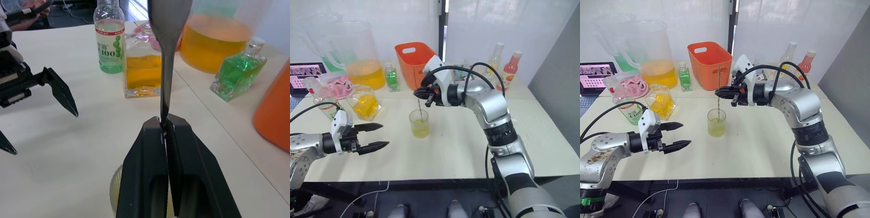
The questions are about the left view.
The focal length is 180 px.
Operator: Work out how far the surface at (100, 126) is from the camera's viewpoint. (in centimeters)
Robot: 32.3
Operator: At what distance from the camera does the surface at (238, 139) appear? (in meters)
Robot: 0.333
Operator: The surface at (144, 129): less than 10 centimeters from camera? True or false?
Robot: True
